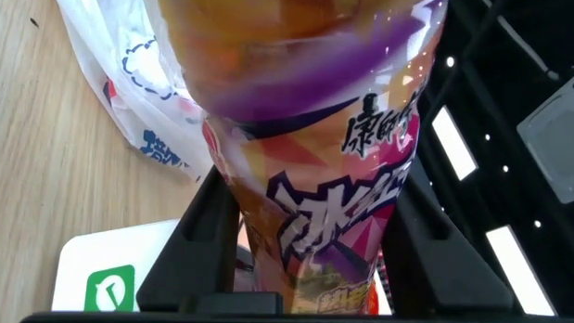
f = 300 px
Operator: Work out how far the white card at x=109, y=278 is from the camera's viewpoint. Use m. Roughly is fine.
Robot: ~0.11 m
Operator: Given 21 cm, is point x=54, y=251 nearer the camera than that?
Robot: yep
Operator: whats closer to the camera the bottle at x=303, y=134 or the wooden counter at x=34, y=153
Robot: the bottle
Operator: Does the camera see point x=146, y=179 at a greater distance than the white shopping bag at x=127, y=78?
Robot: yep
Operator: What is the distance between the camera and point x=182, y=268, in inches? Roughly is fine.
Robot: ~3 in
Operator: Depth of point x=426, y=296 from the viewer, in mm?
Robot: ~69 mm
